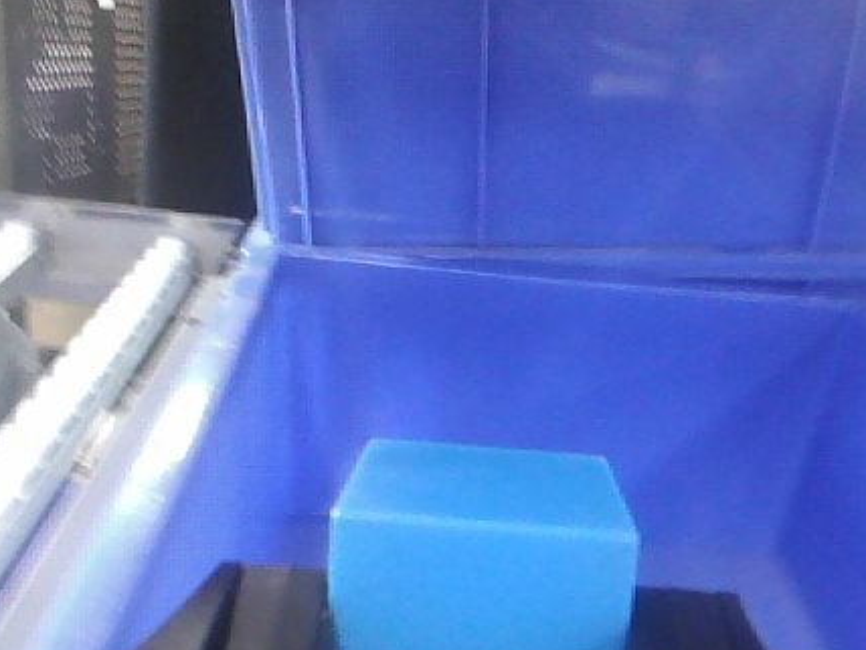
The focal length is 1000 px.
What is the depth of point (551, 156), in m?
0.551
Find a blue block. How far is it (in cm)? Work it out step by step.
Pixel: (480, 559)
Opposite edges: (335, 611), (624, 632)
Size in the image = √((624 - 335)² + (632 - 611)²) = 290 px
True size ≈ 3.3 cm
Depth = focal length × true size / size in the image = 1000 × 3.3 / 290 = 11.4 cm
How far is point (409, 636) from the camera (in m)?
0.116
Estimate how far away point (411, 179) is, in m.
0.558
